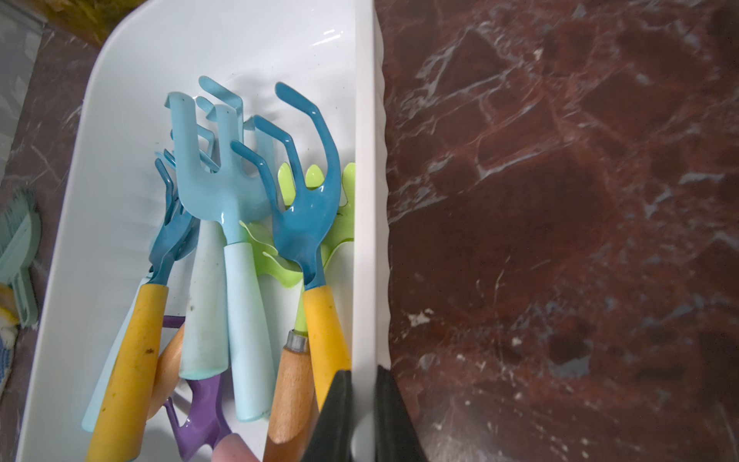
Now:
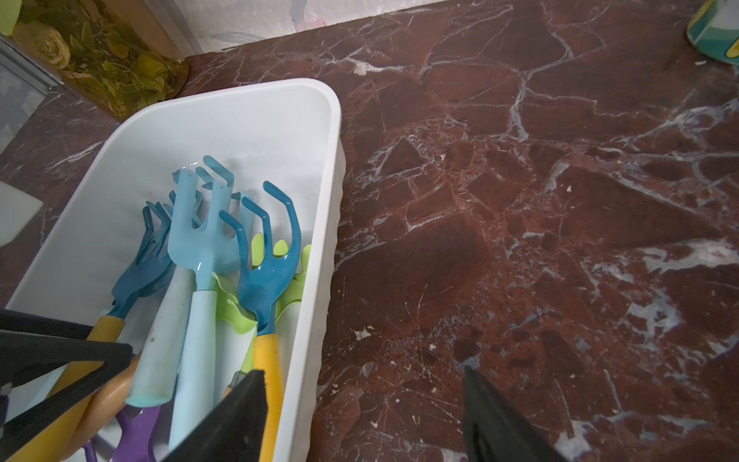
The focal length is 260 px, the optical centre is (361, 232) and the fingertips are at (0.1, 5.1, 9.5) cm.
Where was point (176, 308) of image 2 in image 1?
[210, 270]
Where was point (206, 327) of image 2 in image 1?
[248, 286]
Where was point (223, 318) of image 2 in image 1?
[265, 271]
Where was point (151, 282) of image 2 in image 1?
[181, 243]
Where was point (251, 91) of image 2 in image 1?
out of view
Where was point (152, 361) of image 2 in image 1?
[197, 332]
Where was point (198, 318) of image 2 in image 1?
[236, 278]
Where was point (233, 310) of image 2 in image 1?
[273, 263]
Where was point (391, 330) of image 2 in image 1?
[457, 316]
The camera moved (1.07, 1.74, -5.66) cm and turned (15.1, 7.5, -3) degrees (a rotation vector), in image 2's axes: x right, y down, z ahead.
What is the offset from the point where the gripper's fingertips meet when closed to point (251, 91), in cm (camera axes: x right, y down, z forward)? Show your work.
In image 1: out of view, so can't triangulate
Depth ≈ 23.7 cm
Right of the camera ≈ -10.0 cm
Down from the camera ≈ -12.0 cm
From the fingertips = (right, down, depth) − fingertips = (-10.0, -12.0, 23.7) − (0.1, 5.1, 9.5) = (-10.1, -17.1, 14.2) cm
Between the fingers? no
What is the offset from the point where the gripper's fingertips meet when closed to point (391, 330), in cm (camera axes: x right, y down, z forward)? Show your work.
In image 1: (457, 316)
Lens distortion: small
Without the rotation = (457, 316) rotated by (-15.1, -7.5, 3) degrees = (423, 400)
Shift in y = 400 − 330 = 70 px
Pixels from centre = 400 − 232 = 168 px
Depth = (focal length × move down − pixels from centre × move ahead) ÷ shift = (260 × 1.74 − 168 × (-5.66)) ÷ 70 = (452.4 − (-950.88)) ÷ 70 = 1403.28 ÷ 70 = 20.0 cm
Right of the camera ≈ 2.4 cm
Down from the camera ≈ 7.0 cm
From the fingertips = (right, down, depth) − fingertips = (2.4, 7.0, 20.0) − (0.1, 5.1, 9.5) = (2.3, 1.9, 10.5) cm
Between the fingers? no
